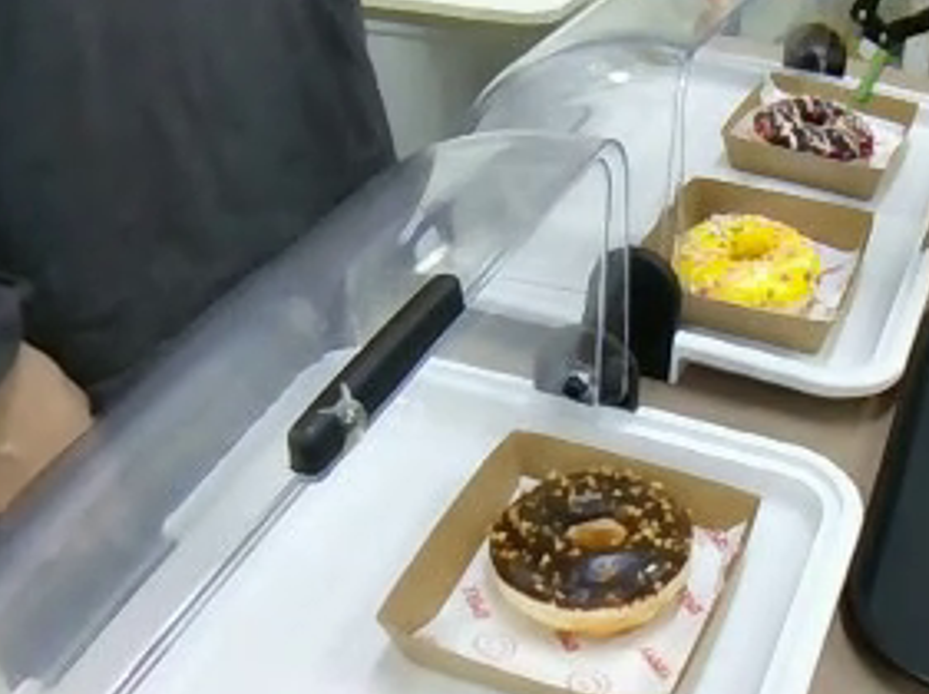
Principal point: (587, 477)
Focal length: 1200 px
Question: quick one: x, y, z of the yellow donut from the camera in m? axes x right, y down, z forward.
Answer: (0.108, -0.133, 0.731)

